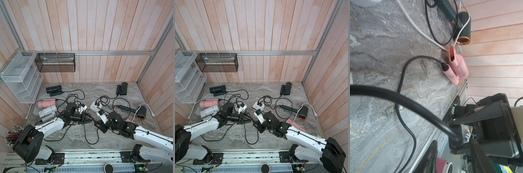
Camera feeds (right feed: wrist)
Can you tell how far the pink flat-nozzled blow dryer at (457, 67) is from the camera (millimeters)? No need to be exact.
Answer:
374 mm
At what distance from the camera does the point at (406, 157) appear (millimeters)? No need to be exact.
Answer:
234 mm
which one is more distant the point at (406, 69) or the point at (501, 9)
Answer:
the point at (501, 9)
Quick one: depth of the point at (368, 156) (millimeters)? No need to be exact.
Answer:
171 mm
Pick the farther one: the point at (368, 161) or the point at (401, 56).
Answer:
the point at (401, 56)
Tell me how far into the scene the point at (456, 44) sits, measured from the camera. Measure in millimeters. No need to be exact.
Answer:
472 mm
